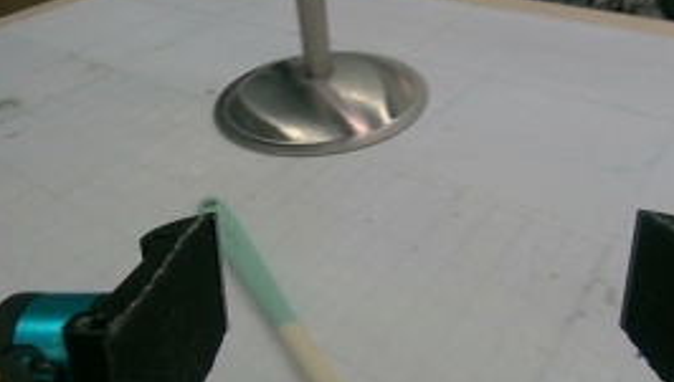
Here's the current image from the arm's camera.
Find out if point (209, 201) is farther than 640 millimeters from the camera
no
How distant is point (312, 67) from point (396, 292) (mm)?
around 191 millimeters
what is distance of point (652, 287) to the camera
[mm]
around 91 millimeters
